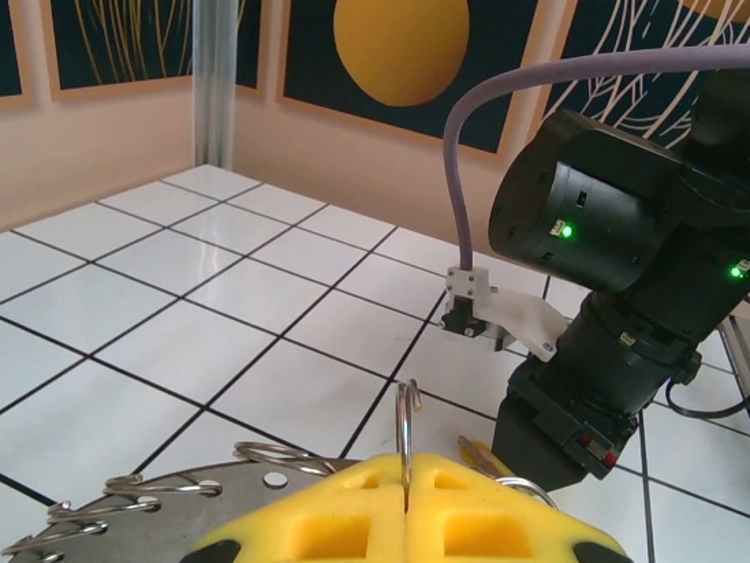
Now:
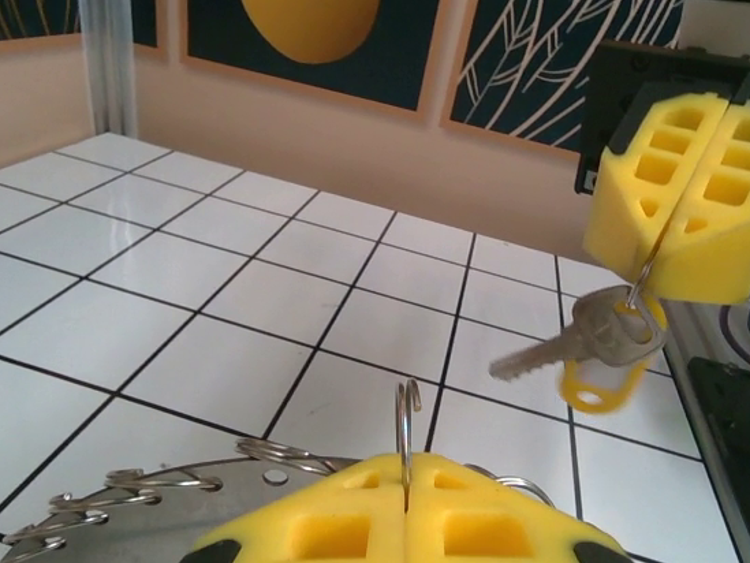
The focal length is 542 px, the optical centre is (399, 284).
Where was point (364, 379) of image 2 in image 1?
[435, 413]
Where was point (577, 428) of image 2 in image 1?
[651, 482]
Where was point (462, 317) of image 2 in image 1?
hidden
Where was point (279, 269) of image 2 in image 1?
[357, 301]
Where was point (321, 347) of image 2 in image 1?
[395, 379]
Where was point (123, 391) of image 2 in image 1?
[211, 406]
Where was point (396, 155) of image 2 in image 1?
[474, 195]
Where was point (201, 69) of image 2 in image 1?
[294, 109]
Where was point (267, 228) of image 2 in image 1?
[346, 260]
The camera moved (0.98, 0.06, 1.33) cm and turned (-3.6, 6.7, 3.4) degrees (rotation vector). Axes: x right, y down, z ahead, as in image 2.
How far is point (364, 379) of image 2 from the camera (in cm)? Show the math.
Same point in image 1: (435, 413)
Lens distortion: small
Without the rotation = (435, 413) rotated by (3.6, -6.7, -3.4) degrees = (378, 377)
Parallax in x = 378 - 364 = 14 px
Pixels from centre = 378 - 399 = -21 px
Depth = (focal length · move right - pixels from centre · move ahead) / parallax = (542 · 0.98 - (-21) · 1.33) / 14 = (531.16 - (-27.93)) / 14 = 559.09 / 14 = 39.9 cm
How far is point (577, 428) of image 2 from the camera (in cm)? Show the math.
Same point in image 1: (651, 482)
Lens distortion: small
Without the rotation = (651, 482) rotated by (3.6, -6.7, -3.4) degrees = (583, 424)
Parallax in x = 583 - 577 = 6 px, too small to triangulate
Estimated depth ≈ 39.8 cm
